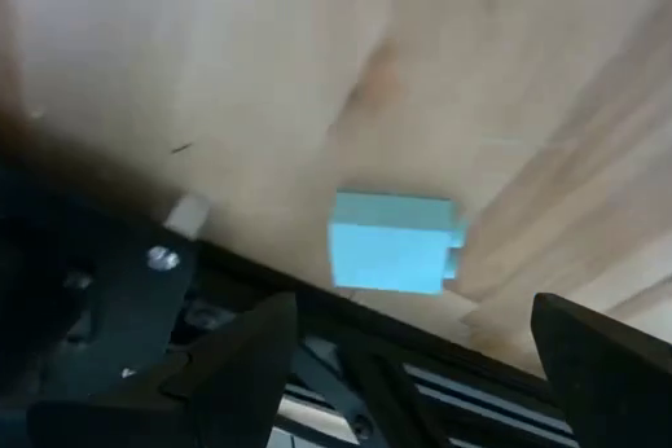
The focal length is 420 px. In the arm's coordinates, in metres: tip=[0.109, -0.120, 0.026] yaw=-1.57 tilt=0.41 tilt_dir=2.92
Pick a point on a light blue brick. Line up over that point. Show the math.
Light blue brick: at (394, 242)
Where the gripper would land: (423, 224)
Error right in the image ≈ -0.009 m
Error up in the image ≈ -0.007 m
Image right, in the arm's axes = (cos(yaw), sin(yaw)) = (cos(-1.57), sin(-1.57)) = (0.001, -1.000)
Image up, in the arm's axes = (-sin(yaw), cos(yaw)) = (1.000, 0.001)
Move = error right × image right + error up × image up = -0.009 × (0.001, -1.000) + (-0.007) × (1.000, 0.001) = (-0.007, 0.009) m
New position = tip + move = (0.109, -0.120) + (-0.007, 0.009) = (0.102, -0.111) m
Distance to move = √((-0.007)² + 0.009²) = 0.011 m
Lined up before moving (within 0.02 m)? 0.011 < 0.02, so yes
